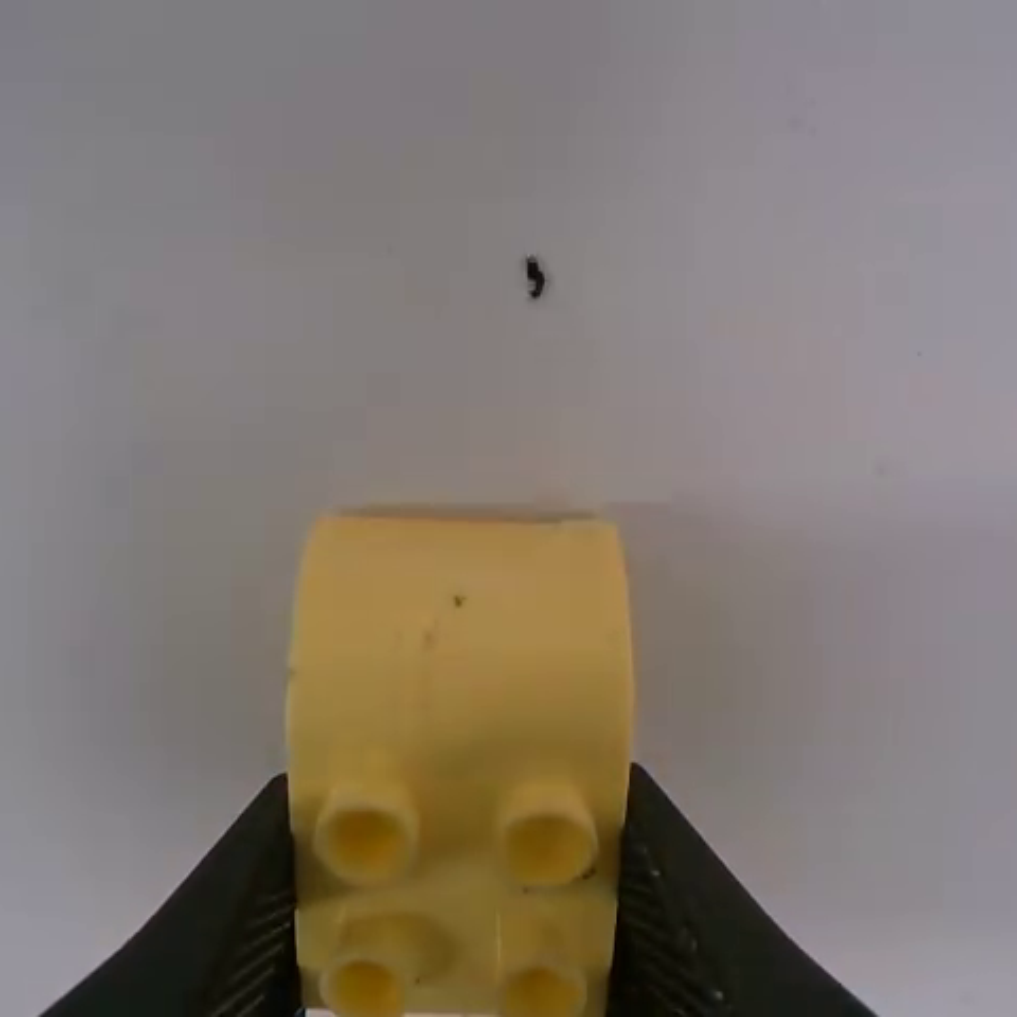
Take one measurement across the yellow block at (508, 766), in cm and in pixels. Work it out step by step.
True span ≈ 3.1 cm
Edge pixels: (289, 766), (628, 766)
Span in the image = 628 − 289 = 339 px
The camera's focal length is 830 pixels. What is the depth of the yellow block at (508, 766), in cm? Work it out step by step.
Distance = focal length × true span / span in the image = 830 × 3.1 / 339 = 7.6 cm
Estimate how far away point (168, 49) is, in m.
0.07
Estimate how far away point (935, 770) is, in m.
0.11
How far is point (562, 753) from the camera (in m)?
0.07
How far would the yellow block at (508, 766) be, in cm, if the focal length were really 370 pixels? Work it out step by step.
Distance = focal length × true span / span in the image = 370 × 3.1 / 339 = 3.4 cm
